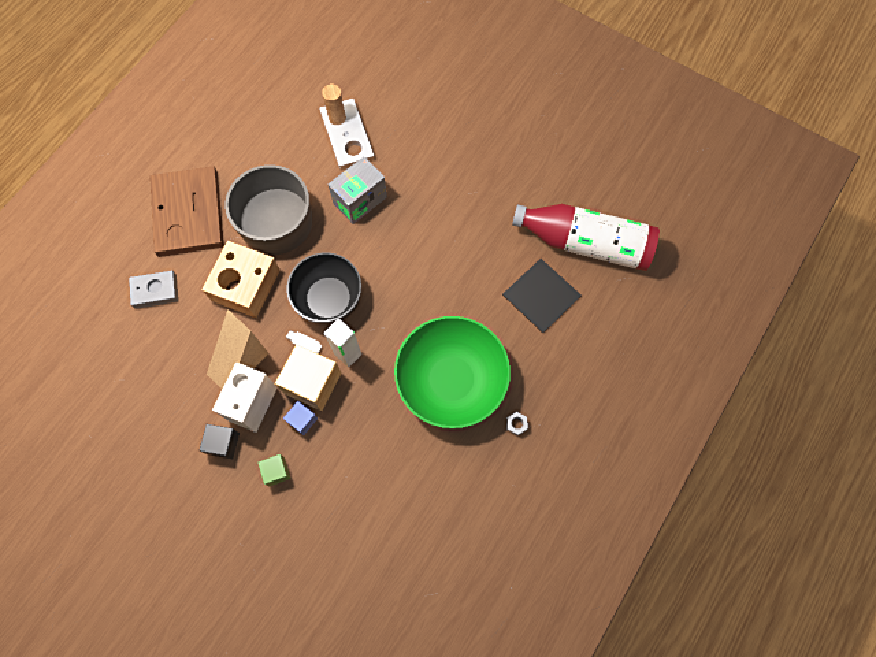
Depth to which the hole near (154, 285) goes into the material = 0.9 centimetres
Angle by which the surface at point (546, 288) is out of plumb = 90°
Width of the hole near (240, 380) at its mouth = 2.0 centimetres
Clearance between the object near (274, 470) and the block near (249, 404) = 4.4 centimetres
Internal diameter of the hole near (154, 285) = 2.1 centimetres
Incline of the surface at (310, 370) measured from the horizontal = 0°
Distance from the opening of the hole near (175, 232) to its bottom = 0.4 centimetres
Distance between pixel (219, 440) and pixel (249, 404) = 7.0 centimetres
